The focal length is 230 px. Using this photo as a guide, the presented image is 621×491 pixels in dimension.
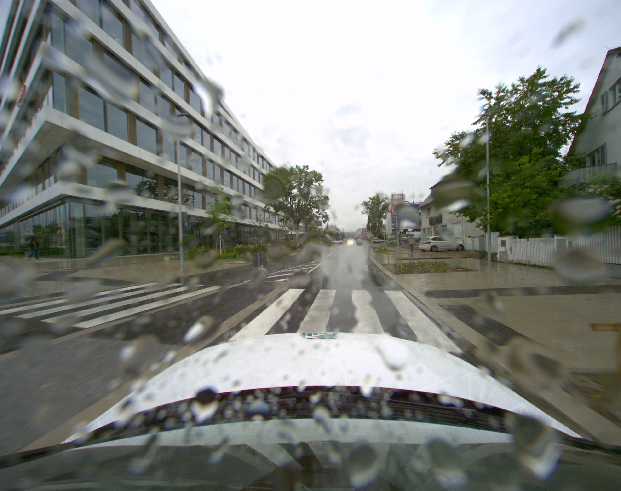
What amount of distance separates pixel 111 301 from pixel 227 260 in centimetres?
1055

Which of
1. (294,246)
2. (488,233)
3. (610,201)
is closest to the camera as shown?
(610,201)

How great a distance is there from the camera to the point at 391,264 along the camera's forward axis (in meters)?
13.0

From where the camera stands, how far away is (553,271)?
9.40 metres

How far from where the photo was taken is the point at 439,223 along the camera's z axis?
3078 cm

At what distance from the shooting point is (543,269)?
385 inches

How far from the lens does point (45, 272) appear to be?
10.3m

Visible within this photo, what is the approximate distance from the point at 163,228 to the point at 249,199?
18262mm

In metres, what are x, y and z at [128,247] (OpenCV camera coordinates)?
(-27.77, 0.45, 34.62)

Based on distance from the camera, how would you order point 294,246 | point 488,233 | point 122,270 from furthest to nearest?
point 294,246 → point 488,233 → point 122,270

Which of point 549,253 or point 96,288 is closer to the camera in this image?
point 96,288

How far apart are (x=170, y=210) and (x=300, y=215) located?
18.6m

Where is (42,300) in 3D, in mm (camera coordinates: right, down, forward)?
(-7226, 1471, 6162)

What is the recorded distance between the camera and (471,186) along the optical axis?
1694cm

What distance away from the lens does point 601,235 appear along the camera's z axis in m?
7.54

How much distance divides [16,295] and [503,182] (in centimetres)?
2054

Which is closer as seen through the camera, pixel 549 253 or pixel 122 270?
pixel 549 253

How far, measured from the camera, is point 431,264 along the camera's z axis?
12.4 m

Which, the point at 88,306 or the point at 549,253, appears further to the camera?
the point at 549,253

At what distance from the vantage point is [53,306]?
18.0ft

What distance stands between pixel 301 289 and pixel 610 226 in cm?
987

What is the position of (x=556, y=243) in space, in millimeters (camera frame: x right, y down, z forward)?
(9503, -10, 9147)

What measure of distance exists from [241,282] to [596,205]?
11.6 meters
